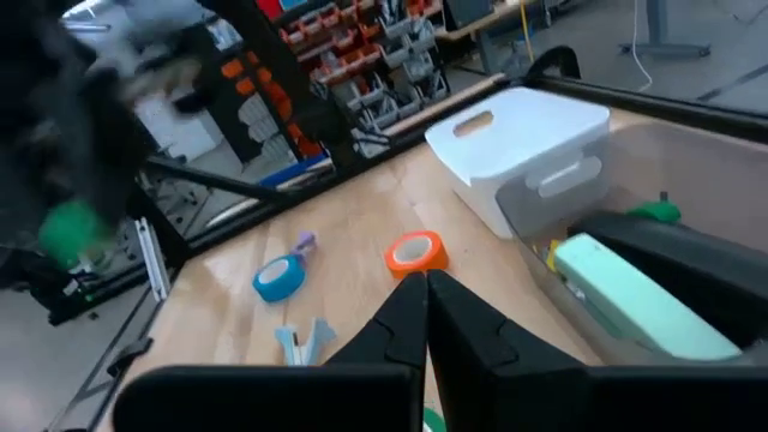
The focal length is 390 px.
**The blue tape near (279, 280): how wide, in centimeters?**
roughly 6 centimeters

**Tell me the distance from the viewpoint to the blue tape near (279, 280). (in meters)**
roughly 0.47 meters

